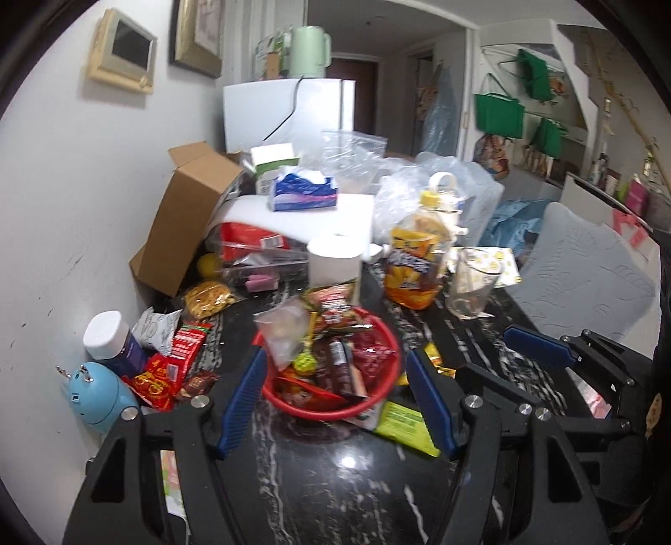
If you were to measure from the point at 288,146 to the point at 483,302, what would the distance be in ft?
2.104

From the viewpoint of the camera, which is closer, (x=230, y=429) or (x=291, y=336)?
(x=230, y=429)

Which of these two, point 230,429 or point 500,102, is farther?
point 500,102

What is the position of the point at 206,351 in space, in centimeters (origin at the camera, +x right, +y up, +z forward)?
(-19.8, -10.4, 35.5)

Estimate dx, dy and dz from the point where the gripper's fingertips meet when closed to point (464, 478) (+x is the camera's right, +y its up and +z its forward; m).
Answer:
(0.032, -0.013, -0.087)

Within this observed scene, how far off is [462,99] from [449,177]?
1625 mm

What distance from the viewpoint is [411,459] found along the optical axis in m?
0.238

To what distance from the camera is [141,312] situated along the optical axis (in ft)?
1.336

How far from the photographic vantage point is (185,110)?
552 millimetres

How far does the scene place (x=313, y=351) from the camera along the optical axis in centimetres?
30.6

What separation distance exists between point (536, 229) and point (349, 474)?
5.868 ft

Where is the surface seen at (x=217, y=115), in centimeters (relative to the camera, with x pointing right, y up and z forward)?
(-51.6, 74.6, 87.4)

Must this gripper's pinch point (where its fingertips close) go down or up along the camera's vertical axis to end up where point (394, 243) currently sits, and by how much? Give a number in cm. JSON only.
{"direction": "up", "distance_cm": 9.8}

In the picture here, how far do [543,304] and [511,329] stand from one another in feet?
2.006

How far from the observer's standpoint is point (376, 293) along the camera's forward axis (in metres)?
0.478

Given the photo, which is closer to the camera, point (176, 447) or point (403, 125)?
point (176, 447)

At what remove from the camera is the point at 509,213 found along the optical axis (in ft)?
4.644

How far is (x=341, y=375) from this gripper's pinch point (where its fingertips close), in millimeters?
158

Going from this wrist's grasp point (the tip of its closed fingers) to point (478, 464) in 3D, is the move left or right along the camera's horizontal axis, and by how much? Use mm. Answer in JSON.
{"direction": "right", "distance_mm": 38}

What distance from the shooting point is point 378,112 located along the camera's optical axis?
303.5 centimetres

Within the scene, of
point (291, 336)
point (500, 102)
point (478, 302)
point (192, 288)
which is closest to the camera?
point (291, 336)

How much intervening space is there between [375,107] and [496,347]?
148.54 inches

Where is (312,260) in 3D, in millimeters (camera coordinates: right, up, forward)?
(-30, 32, 352)

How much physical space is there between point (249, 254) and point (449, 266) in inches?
16.59

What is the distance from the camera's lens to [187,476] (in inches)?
1.70

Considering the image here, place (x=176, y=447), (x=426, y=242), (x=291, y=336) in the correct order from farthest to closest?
(x=426, y=242), (x=291, y=336), (x=176, y=447)

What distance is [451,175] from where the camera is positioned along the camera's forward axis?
0.509m
